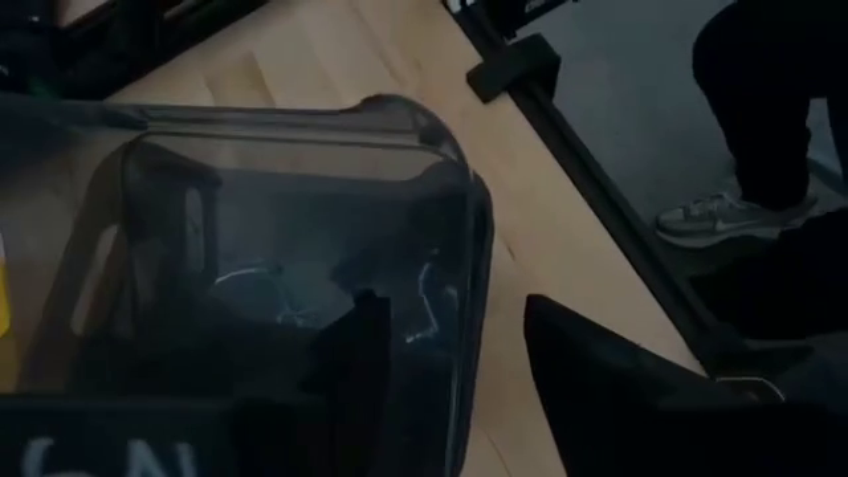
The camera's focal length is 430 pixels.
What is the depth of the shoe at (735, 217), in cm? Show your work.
Real size ≈ 10.6 cm
Endpoints: (732, 193), (739, 237)
Apparent size = √((739 - 732)² + (237 - 193)²) = 45 px
Distance from the camera = focal length · real size / apparent size = 430 · 10.6 / 45 = 101.3 cm
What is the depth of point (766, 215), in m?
0.96
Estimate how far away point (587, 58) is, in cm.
127.4
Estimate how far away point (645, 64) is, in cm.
123.7
